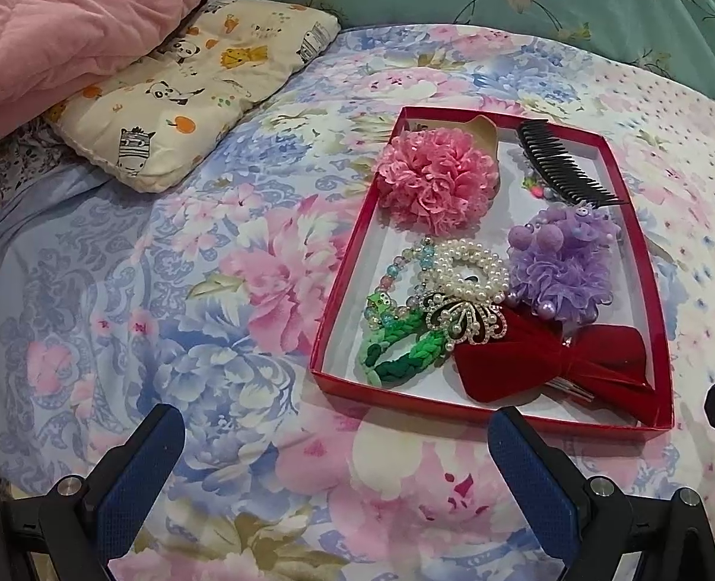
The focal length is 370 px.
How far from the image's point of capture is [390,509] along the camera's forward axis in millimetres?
167

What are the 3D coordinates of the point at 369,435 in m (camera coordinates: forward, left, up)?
(0.190, -0.007, -0.079)

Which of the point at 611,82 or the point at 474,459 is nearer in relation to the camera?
the point at 474,459

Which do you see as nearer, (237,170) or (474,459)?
(474,459)

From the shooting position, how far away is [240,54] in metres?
0.45

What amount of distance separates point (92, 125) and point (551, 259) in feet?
1.52

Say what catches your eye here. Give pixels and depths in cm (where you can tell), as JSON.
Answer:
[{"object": "green braided band", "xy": [401, 355]}, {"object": "pearl bracelet", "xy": [465, 268]}, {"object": "pink quilt", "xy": [15, 25]}, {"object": "small cartoon-print pillow", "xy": [192, 90], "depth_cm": 39.3}, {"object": "pink flower clip", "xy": [436, 180], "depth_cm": 25.0}, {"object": "shallow red tray", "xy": [342, 304], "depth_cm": 22.4}]

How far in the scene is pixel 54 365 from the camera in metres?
0.21

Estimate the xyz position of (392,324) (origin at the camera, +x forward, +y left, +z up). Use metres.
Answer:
(0.215, -0.021, -0.020)

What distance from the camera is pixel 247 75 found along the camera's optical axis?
0.44m

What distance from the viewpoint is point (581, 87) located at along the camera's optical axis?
387mm

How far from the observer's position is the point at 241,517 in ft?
0.56

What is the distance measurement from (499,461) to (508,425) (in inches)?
0.52

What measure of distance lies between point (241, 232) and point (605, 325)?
0.28 metres

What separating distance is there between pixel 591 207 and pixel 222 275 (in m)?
0.27

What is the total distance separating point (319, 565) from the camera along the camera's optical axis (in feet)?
0.46

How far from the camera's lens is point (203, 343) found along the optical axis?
23.6 cm

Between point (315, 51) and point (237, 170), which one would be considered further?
point (315, 51)
